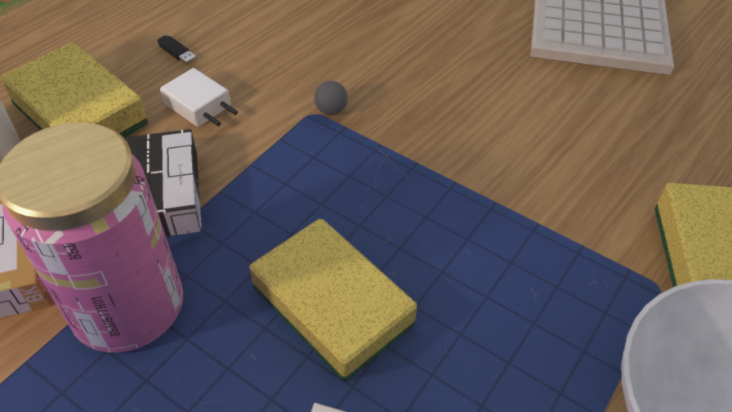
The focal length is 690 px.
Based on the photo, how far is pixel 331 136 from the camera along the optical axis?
1.940ft

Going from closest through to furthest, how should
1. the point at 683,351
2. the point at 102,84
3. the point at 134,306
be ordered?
the point at 134,306 < the point at 683,351 < the point at 102,84

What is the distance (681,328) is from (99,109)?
0.465 m

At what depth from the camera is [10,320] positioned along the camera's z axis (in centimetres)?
47.1

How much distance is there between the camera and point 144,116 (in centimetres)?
59.0

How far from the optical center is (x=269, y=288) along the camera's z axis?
0.461 m

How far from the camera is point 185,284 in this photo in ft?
1.613

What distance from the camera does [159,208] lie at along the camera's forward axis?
50.0 cm

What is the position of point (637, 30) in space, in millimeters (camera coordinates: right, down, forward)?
(262, -169, 668)

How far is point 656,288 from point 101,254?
0.371m

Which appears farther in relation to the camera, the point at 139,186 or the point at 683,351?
the point at 683,351

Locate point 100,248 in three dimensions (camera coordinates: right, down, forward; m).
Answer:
(-0.143, 0.023, 0.373)

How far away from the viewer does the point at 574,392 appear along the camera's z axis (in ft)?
1.449

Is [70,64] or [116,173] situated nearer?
[116,173]

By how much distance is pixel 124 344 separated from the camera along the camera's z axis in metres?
0.444

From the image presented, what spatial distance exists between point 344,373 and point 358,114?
256 mm

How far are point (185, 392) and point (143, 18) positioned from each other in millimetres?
419
